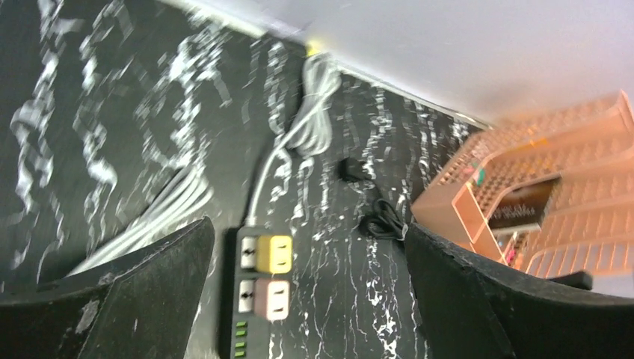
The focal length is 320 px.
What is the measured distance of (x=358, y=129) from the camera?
0.563 meters

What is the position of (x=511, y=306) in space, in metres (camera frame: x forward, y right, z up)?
(0.068, 0.042, -0.026)

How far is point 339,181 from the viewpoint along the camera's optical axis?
0.520m

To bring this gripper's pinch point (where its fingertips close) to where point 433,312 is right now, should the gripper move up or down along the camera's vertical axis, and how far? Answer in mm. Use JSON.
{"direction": "down", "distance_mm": 27}

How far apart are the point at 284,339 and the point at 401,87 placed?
50.3cm

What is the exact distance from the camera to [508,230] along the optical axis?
0.611m

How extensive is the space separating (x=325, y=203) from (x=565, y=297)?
437mm

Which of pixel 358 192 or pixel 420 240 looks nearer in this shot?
pixel 420 240

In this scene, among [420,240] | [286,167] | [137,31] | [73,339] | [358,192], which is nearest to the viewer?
[73,339]

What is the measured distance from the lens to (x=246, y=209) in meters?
0.421

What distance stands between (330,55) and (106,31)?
12.86 inches

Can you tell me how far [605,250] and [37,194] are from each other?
3.142 feet

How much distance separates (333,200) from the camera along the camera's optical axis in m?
0.506

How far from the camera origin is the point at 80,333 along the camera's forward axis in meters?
0.064

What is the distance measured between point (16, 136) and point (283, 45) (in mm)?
350

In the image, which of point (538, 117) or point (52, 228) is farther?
point (538, 117)

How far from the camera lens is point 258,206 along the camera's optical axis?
1.415 feet

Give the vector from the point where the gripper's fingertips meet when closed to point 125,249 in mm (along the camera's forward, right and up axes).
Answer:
(154, -174, -45)

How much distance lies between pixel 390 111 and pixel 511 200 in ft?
1.085

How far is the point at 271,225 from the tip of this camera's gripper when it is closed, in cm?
29.6

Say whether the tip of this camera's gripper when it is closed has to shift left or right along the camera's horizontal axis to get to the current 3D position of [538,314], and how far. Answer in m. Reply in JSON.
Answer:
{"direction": "right", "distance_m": 0.045}

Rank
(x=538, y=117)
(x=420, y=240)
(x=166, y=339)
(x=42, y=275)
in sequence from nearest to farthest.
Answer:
(x=166, y=339), (x=420, y=240), (x=42, y=275), (x=538, y=117)

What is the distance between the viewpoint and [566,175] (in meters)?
0.667

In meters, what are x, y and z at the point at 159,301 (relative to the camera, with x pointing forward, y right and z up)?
(0.097, -0.046, -0.036)

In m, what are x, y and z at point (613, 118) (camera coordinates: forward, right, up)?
(0.580, 0.549, 0.116)

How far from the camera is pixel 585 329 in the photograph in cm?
5.2

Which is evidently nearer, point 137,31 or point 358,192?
point 137,31
